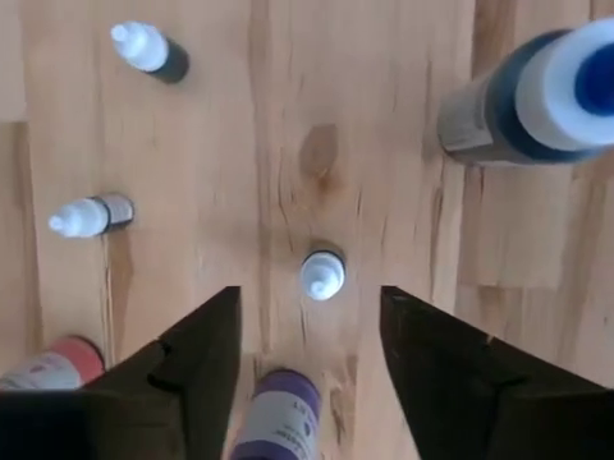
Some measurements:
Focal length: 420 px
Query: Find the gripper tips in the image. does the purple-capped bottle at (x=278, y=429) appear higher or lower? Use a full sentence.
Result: In the image, the purple-capped bottle at (x=278, y=429) appears lower than the gripper tips.
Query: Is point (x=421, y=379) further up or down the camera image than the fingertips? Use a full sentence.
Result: Point (x=421, y=379) is further down in the camera image.
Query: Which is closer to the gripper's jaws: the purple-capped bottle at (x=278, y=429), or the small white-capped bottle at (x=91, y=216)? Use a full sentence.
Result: Of the purple-capped bottle at (x=278, y=429) and the small white-capped bottle at (x=91, y=216), the manipulator's fingertips sit nearer to the purple-capped bottle.
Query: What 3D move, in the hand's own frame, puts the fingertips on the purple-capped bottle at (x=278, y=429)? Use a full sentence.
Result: The fingertips will meet the purple-capped bottle at (x=278, y=429) after a gripper-frame move of 10 mm to the left, 76 mm down and 30 mm forward.
